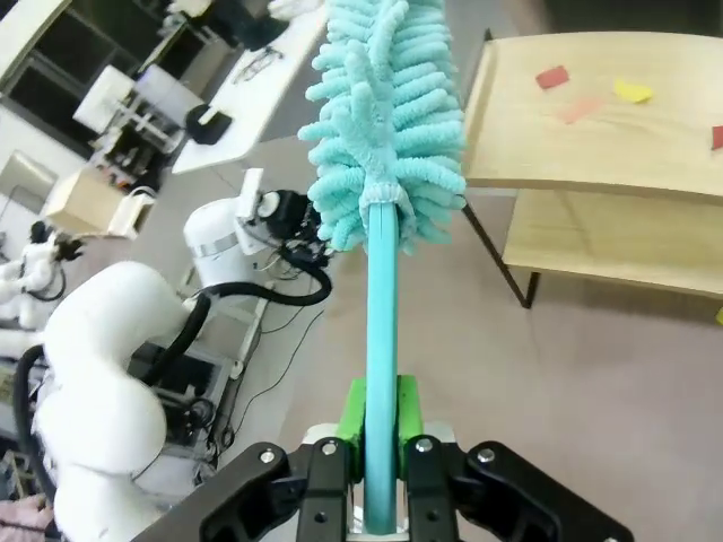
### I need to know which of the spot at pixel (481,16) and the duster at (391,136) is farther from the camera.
the spot at pixel (481,16)

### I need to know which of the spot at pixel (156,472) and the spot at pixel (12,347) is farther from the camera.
the spot at pixel (156,472)

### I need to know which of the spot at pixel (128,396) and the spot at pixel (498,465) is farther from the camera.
the spot at pixel (128,396)

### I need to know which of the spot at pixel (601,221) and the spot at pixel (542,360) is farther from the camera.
the spot at pixel (542,360)

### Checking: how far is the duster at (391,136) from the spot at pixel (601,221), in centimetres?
approximately 40.1 cm

